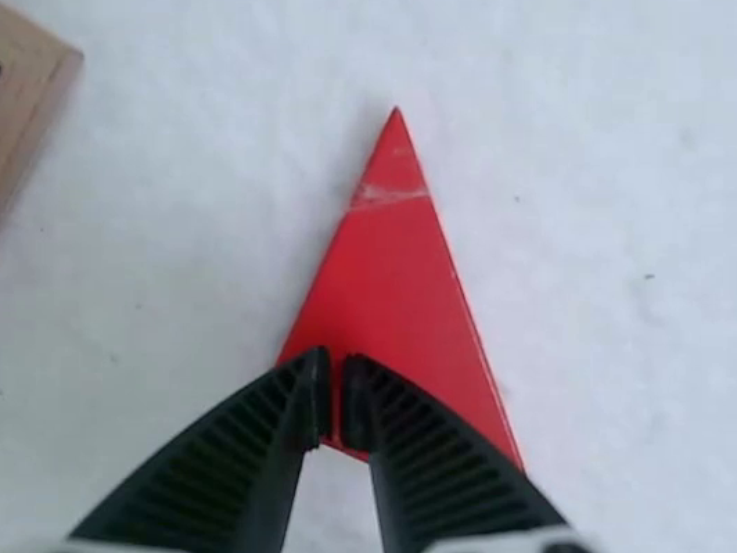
<question>Next, the distance between the spot at pixel (295, 7) and the red triangle @ (389, 266). Measure in cm.</question>
<answer>5.4</answer>
<question>Next, the distance between the spot at pixel (216, 473) and the spot at pixel (79, 222). Measure in cm.</question>
<answer>6.4</answer>
<question>Next, the distance between the spot at pixel (676, 56) and the spot at pixel (333, 334). Measure in cm.</question>
<answer>8.8</answer>
<question>Next, the distance between the spot at pixel (633, 167) and the spot at pixel (358, 305). Measure in cm.</question>
<answer>6.3</answer>
<question>the depth at the red triangle @ (389, 266)? Measure in cm.</question>
<answer>12.8</answer>
<question>What is the distance between the camera and the spot at pixel (358, 305)? Measure in cm.</question>
<answer>12.9</answer>
<question>The spot at pixel (79, 222) is how far from the camera? Measure in cm.</question>
<answer>12.7</answer>
